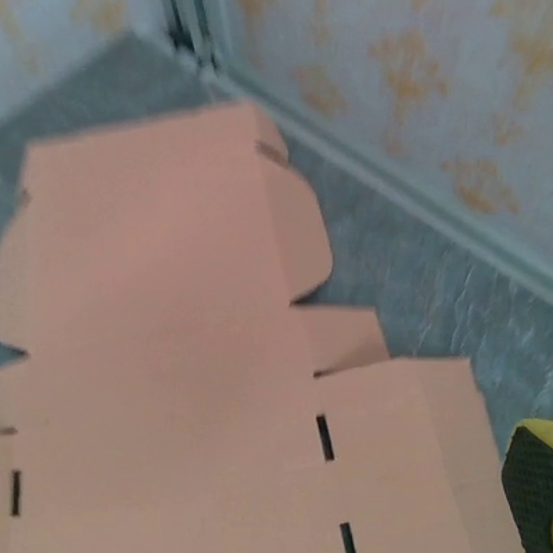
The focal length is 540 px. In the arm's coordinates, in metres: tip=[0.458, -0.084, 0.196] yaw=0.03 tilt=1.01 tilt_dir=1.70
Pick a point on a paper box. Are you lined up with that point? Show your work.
Paper box: at (187, 330)
Where the gripper would land if lowered straight down: (294, 518)
Gap right in the picture ≈ -0.049 m
Gap up in the picture ≈ 0.088 m
Picture right, in the arm's axes = (cos(yaw), sin(yaw)) = (cos(0.03), sin(0.03)) = (1.000, 0.030)
Picture up, in the arm's axes = (-sin(yaw), cos(yaw)) = (-0.030, 1.000)
Move = gap right × picture right + gap up × picture up = -0.049 × (1.000, 0.030) + 0.088 × (-0.030, 1.000) = (-0.052, 0.087) m
Goal = tip + move = (0.458, -0.084) + (-0.052, 0.087) = (0.406, 0.003) m
Distance to move = √((-0.052)² + 0.087²) = 0.101 m
Lined up (within 0.02 m)? 0.101 ≥ 0.02, so no
